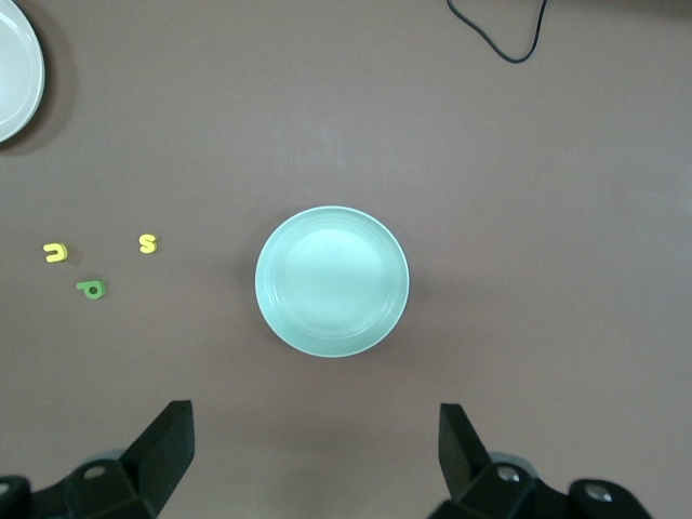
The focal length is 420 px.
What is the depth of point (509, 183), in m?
0.55
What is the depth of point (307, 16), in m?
0.52
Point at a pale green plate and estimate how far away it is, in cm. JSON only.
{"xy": [333, 280], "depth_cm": 56.1}
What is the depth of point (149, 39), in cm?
52.0
